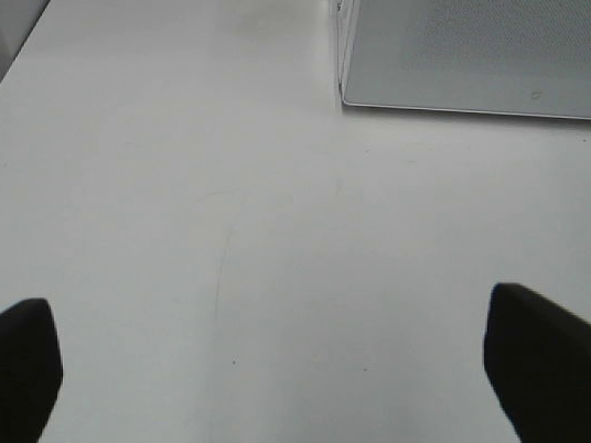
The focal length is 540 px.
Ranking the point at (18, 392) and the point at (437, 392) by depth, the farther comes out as the point at (437, 392).
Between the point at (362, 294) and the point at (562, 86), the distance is 276 mm.
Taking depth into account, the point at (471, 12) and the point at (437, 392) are 299 mm apart.
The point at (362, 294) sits 423 mm from the camera.
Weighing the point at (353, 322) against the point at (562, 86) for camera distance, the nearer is the point at (353, 322).
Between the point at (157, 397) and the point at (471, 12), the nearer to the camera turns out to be the point at (157, 397).
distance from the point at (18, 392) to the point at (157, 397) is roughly 280 mm
